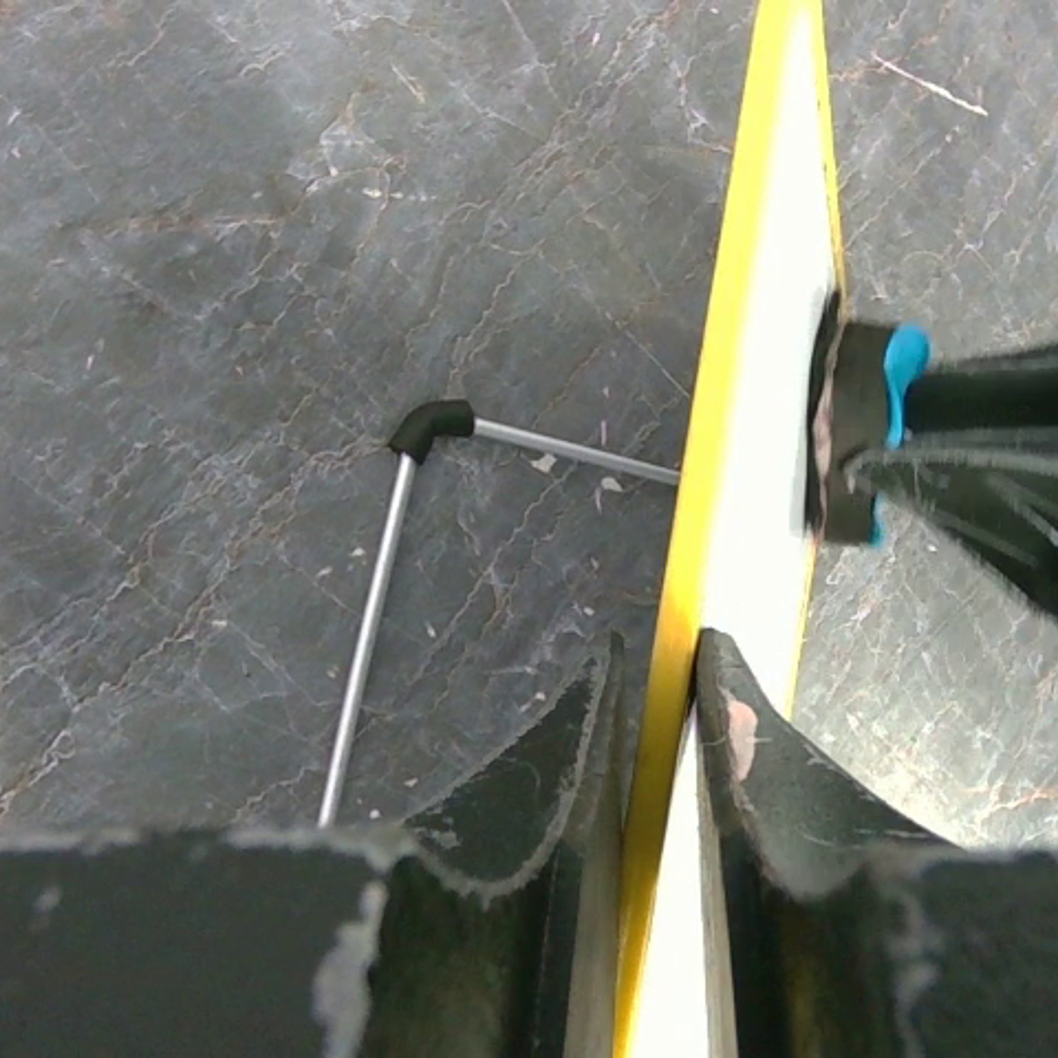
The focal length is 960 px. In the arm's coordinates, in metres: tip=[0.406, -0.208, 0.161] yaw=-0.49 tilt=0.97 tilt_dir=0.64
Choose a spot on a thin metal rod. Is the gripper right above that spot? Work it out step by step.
Thin metal rod: at (406, 468)
Where the gripper would land: (389, 579)
Error right in the image ≈ 0.005 m
Error up in the image ≈ 0.032 m
Image right, in the arm's axes = (cos(yaw), sin(yaw)) = (cos(-0.49), sin(-0.49)) = (0.882, -0.471)
Image up, in the arm's axes = (-sin(yaw), cos(yaw)) = (0.471, 0.882)
Move = error right · image right + error up · image up = 0.005 · (0.882, -0.471) + 0.032 · (0.471, 0.882) = (0.019, 0.026) m
Target = tip + move = (0.406, -0.208) + (0.019, 0.026) = (0.425, -0.182) m
Distance to move = √(0.019² + 0.026²) = 0.032 m
Lined up (within 0.02 m)? 0.032 ≥ 0.02, so no
